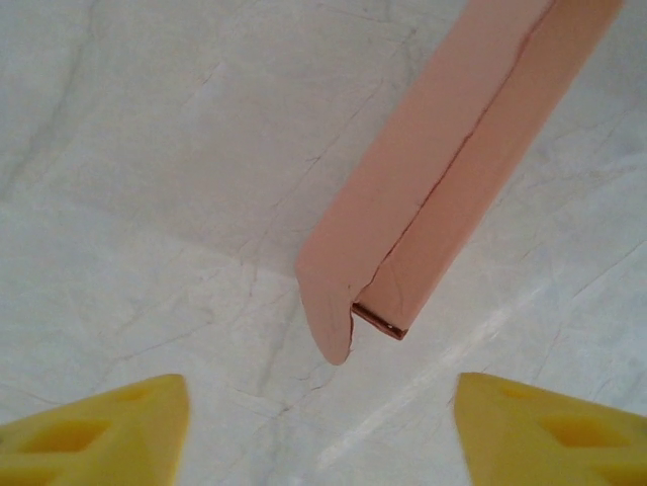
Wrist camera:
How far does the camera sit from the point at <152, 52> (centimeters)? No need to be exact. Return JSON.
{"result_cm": 23}
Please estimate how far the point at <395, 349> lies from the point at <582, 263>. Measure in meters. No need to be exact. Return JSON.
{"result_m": 0.13}
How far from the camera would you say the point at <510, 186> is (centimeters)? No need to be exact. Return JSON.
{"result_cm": 24}
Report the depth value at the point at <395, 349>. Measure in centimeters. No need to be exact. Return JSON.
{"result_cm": 23}
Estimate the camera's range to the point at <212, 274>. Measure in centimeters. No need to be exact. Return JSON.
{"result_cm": 23}
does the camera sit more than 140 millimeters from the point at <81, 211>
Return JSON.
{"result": true}
